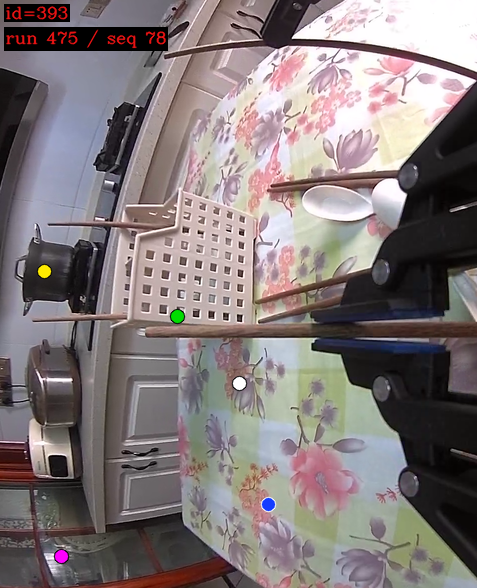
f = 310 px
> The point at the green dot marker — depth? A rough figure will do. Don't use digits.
Twenty-nine centimetres.
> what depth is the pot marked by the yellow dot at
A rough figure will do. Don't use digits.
Seventy-nine centimetres.
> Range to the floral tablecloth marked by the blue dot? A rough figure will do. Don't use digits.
Twenty-nine centimetres.
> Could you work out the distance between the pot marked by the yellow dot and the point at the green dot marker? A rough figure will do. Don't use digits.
Seventy-three centimetres.
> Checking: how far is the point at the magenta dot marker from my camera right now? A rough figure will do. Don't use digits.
Seventy-five centimetres.
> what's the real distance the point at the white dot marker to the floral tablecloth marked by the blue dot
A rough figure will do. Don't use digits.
Fifteen centimetres.
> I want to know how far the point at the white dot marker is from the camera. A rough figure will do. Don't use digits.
Thirty-six centimetres.
